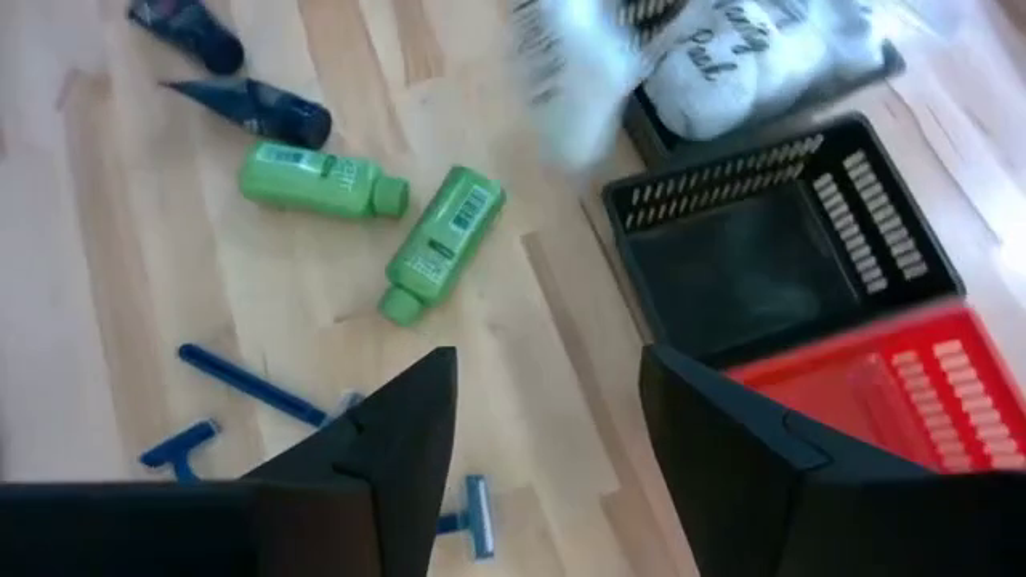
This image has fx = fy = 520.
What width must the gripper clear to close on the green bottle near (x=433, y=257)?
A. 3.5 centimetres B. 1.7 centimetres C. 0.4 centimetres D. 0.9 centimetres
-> A
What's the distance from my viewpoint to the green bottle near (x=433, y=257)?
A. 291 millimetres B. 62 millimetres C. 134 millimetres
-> A
